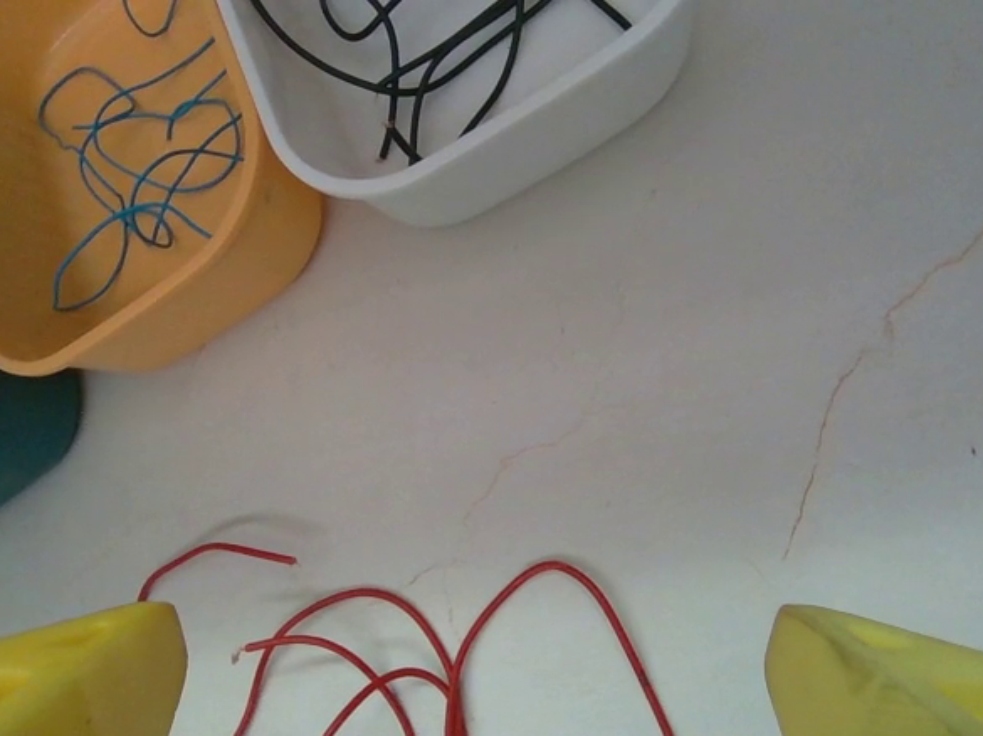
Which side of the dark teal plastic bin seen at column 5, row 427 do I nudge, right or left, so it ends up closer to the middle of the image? left
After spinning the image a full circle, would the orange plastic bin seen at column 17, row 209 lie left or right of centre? left
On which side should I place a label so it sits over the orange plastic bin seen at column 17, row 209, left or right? left
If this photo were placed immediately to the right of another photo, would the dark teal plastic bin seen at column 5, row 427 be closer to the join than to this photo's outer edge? yes
